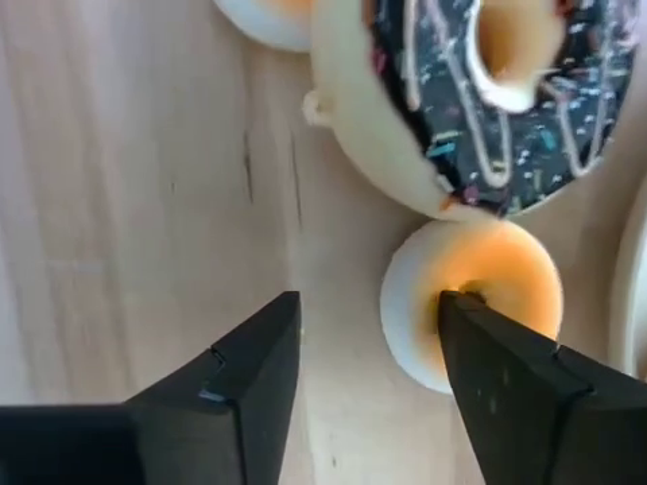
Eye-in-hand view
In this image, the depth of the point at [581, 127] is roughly 10 cm.
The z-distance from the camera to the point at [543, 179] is 10 cm.
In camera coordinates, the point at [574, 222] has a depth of 13 cm.
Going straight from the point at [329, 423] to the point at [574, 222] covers 9 cm.
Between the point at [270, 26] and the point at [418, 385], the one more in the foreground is the point at [270, 26].
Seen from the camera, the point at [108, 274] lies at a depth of 11 cm.
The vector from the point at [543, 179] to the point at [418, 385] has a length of 7 cm.
